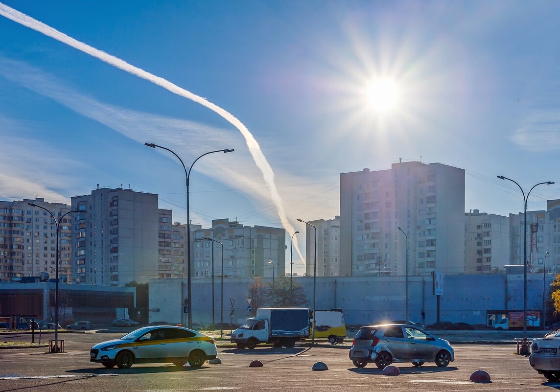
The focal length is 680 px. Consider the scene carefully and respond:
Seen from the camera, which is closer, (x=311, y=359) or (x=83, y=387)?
(x=83, y=387)

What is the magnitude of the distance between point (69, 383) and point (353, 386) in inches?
280

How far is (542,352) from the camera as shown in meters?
18.0

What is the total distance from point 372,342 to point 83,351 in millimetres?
20171

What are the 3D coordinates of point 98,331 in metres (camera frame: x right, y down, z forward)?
(-21.39, 15.95, 79.50)

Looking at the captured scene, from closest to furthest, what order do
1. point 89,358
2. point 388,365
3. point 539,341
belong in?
1. point 539,341
2. point 388,365
3. point 89,358

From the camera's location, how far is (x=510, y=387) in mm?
16203

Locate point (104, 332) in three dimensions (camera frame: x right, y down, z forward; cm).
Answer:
(-1980, 1537, 7606)

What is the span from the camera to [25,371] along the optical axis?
21391 mm

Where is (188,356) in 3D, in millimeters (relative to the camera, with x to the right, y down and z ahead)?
(-3208, 5612, 23625)

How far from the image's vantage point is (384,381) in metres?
17.9

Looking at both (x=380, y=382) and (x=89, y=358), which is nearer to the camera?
(x=380, y=382)

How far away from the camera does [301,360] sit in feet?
94.9

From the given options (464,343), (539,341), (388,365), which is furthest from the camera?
(464,343)

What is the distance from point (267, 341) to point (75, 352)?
11553 mm

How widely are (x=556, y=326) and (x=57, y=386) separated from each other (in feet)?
243

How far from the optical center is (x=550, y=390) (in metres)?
15.5

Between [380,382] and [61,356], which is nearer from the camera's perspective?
[380,382]

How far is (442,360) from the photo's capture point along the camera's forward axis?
78.8 ft

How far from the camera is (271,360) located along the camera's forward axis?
94.9 feet

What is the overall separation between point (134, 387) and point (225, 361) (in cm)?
1202

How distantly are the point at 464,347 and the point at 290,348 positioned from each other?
1131 centimetres

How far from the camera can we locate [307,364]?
25.9 m
